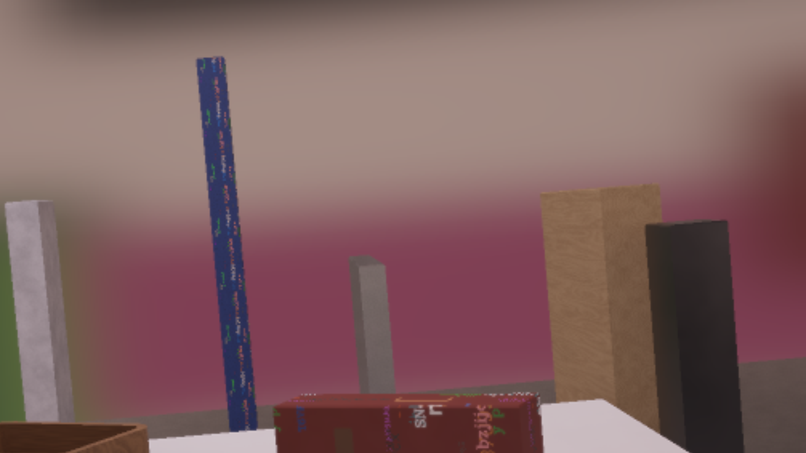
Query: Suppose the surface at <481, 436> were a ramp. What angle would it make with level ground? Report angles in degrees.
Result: roughly 90 deg
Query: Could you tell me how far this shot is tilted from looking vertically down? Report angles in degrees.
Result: roughly 89 deg
